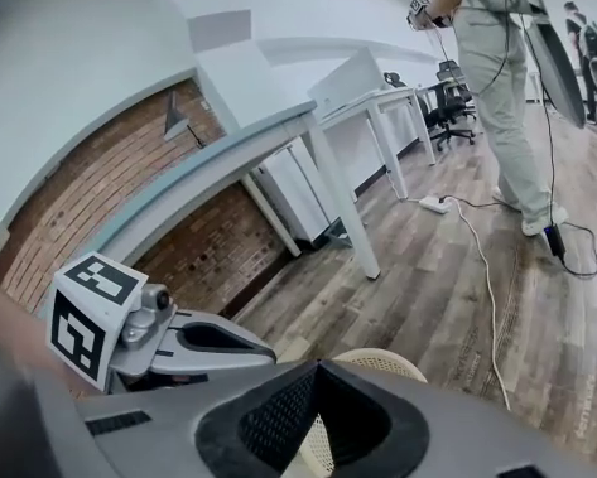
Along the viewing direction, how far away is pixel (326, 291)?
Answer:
around 96 cm
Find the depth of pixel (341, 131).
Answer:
around 165 cm
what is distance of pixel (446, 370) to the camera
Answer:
around 37 cm
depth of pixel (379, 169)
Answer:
around 199 cm
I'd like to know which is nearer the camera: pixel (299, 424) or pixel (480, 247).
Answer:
pixel (299, 424)
